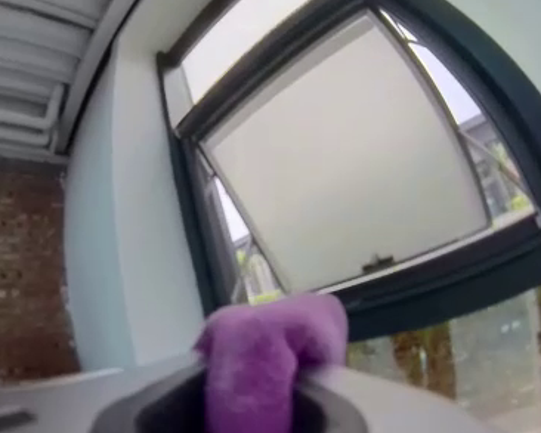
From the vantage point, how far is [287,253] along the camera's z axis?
2.848ft

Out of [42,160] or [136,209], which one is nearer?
[136,209]

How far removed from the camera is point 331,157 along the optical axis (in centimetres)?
73.4

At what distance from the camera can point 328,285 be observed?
0.82 m

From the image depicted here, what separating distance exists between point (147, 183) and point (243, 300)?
50.2cm

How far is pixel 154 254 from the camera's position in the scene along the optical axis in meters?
0.57

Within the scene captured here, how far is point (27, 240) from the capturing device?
910 mm

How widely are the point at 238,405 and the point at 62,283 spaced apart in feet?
5.36

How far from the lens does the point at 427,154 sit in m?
0.61

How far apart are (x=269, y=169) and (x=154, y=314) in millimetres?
621

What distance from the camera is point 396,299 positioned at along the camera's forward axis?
38.4cm

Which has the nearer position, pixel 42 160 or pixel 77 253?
pixel 77 253

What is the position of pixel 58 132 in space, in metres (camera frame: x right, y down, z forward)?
(-1.502, -0.674, 1.159)

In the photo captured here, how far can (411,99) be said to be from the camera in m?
0.60

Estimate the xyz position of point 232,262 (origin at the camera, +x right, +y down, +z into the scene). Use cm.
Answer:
(-12.7, 15.6, 74.2)

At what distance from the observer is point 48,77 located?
95.9 cm

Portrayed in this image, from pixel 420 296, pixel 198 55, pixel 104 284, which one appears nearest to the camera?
pixel 420 296

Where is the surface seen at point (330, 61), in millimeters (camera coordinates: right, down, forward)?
(206, -503, 666)

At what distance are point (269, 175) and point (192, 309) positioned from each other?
541 mm

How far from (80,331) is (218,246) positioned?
37.02 inches

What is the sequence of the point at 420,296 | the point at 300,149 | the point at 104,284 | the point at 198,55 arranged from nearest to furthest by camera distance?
the point at 420,296 < the point at 104,284 < the point at 300,149 < the point at 198,55

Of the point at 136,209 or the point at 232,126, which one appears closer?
the point at 136,209

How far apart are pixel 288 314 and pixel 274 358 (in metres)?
0.02
